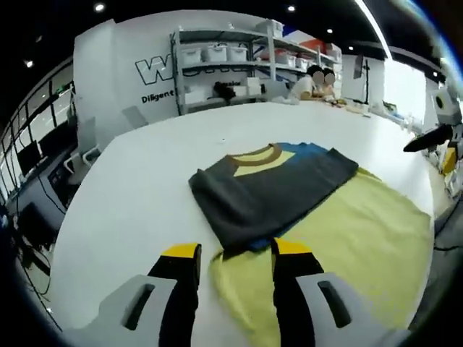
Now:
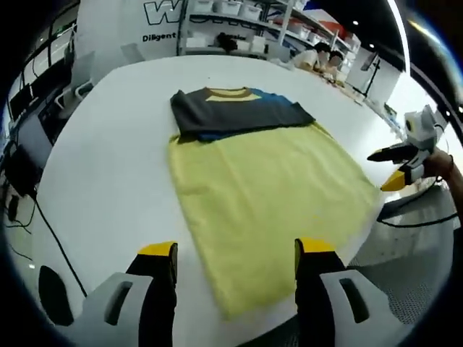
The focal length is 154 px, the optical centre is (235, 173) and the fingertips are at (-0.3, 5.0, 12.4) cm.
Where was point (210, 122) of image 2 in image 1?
[255, 216]
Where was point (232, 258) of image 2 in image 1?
out of view
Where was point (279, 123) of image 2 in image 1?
[331, 186]
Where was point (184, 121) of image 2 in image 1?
[221, 222]
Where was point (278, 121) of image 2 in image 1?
[328, 183]
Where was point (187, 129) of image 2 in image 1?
[229, 238]
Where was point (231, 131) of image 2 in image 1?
[285, 226]
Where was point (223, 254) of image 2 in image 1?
out of view
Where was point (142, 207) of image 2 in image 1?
out of view
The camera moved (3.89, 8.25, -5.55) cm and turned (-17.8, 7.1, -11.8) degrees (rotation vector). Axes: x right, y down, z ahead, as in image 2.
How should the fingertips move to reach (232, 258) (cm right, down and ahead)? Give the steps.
Same point in image 1: out of view, so can't triangulate
Estimated depth ≈ 13.4 cm
Right of the camera ≈ -0.2 cm
Down from the camera ≈ 8.3 cm
From the fingertips = (right, down, depth) - fingertips = (-0.2, 8.3, 13.4) - (-0.3, 5.0, 12.4) = (0.1, 3.3, 1.0) cm
Would closing now pinch that exact spot? no
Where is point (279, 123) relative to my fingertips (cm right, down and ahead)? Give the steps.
Same point in image 1: (331, 186)
Lens distortion: too large to triangulate
Estimated depth ≈ 29.4 cm
Right of the camera ≈ 9.1 cm
Down from the camera ≈ -10.2 cm
From the fingertips = (right, down, depth) - fingertips = (9.1, -10.2, 29.4) - (-0.3, 5.0, 12.4) = (9.4, -15.2, 17.0) cm
Would closing now pinch that exact spot? no
